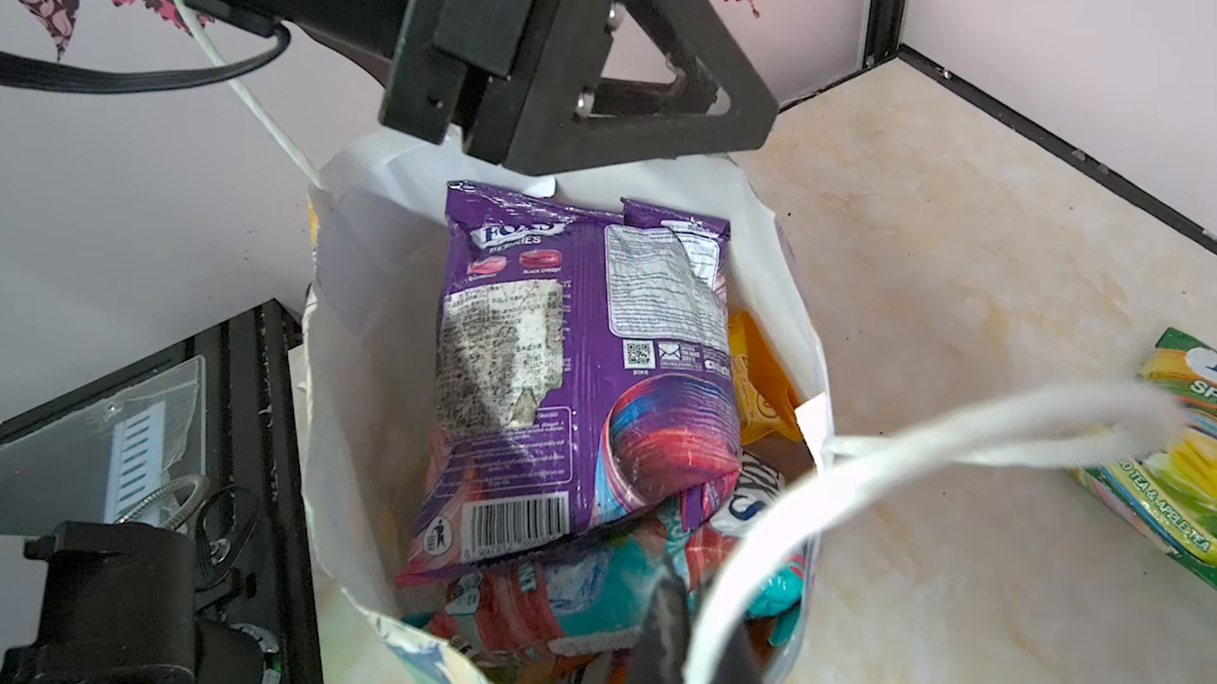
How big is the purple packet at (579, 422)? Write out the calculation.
True span ≈ 11.3 cm
Opposite edges: (567, 539), (603, 209)
Apparent span = √((603 − 567)² + (539 − 209)²) = 332 px
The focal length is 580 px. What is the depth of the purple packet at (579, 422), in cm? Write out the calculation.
Depth = focal length × true span ÷ apparent span = 580 × 11.3 ÷ 332 = 19.7 cm
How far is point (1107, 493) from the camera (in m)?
0.36
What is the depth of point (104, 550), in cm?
26.0
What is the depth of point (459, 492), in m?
0.19
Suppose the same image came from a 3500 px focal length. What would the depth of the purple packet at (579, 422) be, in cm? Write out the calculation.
Depth = focal length × true span ÷ apparent span = 3500 × 11.3 ÷ 332 = 119.1 cm
